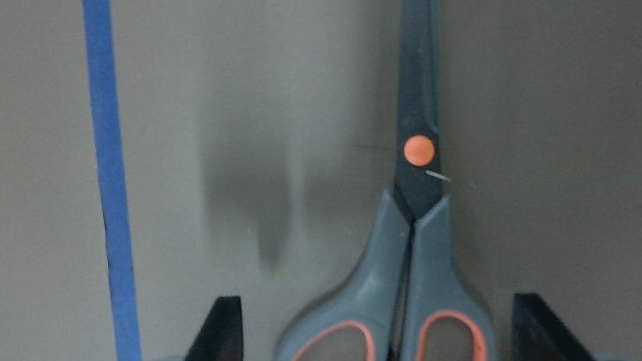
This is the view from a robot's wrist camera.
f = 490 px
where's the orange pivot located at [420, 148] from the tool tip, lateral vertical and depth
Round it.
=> 2 centimeters right, 5 centimeters up, 1 centimeter forward.
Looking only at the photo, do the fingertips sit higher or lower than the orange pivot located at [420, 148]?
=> In the photo, the fingertips appear lower than the orange pivot located at [420, 148].
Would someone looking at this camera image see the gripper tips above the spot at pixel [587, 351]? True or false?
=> True.
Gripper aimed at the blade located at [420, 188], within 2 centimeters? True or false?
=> False.
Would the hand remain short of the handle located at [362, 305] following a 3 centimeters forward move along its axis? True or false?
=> False.
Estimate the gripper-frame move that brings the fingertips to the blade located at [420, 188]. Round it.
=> It's 2 centimeters right, 4 centimeters up and 1 centimeter forward.
